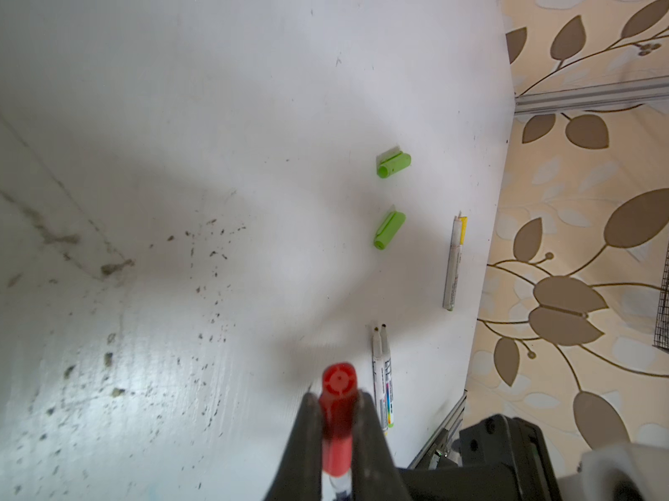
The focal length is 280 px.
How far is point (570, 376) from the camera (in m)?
0.619
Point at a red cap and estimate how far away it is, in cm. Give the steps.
Location: (339, 380)
Endpoints: (330, 475), (341, 362)
Span in pixels = sqrt((341 - 330)^2 + (475 - 362)^2) = 114 px
Actual span ≈ 3.6 cm
Distance = focal length * actual span / span in pixels = 280 * 3.6 / 114 = 8.8 cm
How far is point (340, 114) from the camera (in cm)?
18.0
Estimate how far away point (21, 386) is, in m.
0.084
